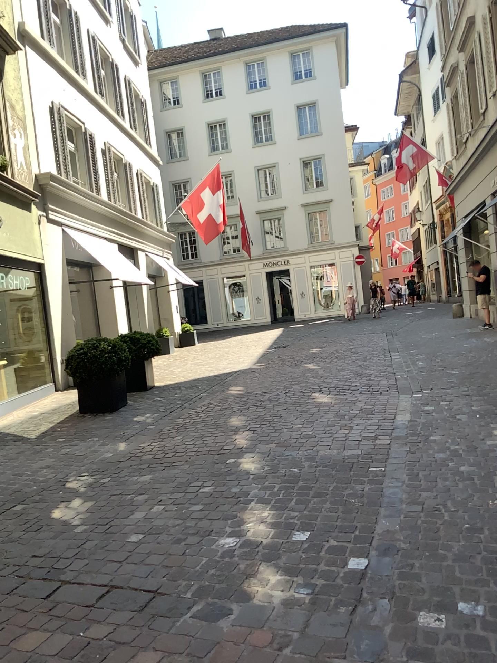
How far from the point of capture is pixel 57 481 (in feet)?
14.7

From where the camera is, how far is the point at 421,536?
2.77 m

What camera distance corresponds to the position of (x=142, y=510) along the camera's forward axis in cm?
355

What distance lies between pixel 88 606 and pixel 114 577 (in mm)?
240

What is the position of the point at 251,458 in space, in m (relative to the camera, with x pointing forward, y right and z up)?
(4.41, 0.01, -1.04)

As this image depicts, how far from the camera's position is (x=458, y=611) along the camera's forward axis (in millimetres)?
2135

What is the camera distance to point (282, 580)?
8.13 ft

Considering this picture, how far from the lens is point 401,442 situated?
4.37 m

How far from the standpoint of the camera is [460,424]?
4688 mm

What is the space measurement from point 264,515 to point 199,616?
100 cm

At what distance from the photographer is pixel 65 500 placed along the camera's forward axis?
157 inches

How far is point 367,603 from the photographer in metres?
2.24

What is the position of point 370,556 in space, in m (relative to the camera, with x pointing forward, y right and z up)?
(2.61, 0.57, -1.08)

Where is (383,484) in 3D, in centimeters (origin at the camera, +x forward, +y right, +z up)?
(353, 86, -100)

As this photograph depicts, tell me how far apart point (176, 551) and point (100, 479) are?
1693 mm
